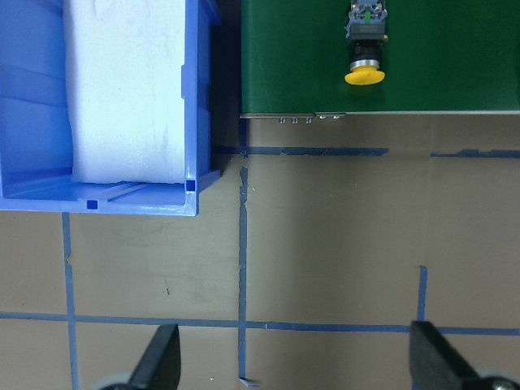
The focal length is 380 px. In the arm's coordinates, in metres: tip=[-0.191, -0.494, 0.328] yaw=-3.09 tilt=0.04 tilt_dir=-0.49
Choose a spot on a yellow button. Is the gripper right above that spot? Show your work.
Yellow button: pixel (366, 75)
Where the gripper would land: (282, 216)
Gap right in the image ≈ 0.085 m
Gap up in the image ≈ 0.156 m
Image right, in the arm's axes = (cos(yaw), sin(yaw)) = (cos(-3.09), sin(-3.09)) = (-0.999, -0.052)
Image up, in the arm's axes = (-sin(yaw), cos(yaw)) = (0.052, -0.999)
Move = gap right · image right + gap up · image up = 0.085 · (-0.999, -0.052) + 0.156 · (0.052, -0.999) = (-0.077, -0.160) m
Goal = tip + move = (-0.191, -0.494) + (-0.077, -0.160) = (-0.268, -0.654) m
Length of the move = √((-0.077)² + (-0.160)²) = 0.178 m
Lined up (within 0.02 m)? 0.178 ≥ 0.02, so no
